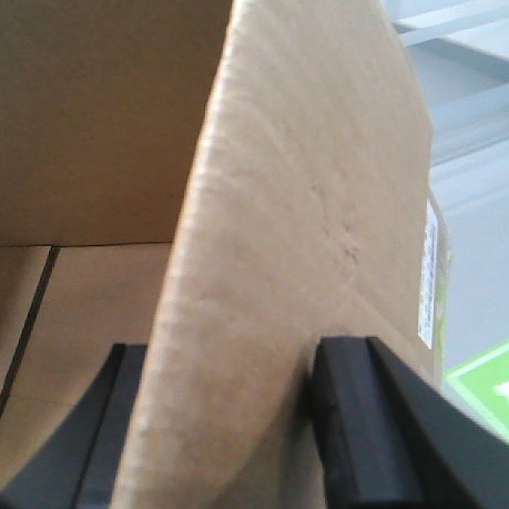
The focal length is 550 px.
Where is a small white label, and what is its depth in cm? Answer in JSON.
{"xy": [427, 308], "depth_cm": 21.6}
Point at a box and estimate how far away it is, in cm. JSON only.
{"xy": [59, 109], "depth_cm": 24.7}
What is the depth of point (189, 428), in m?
0.077
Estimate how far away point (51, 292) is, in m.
0.403
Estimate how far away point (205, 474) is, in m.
0.079
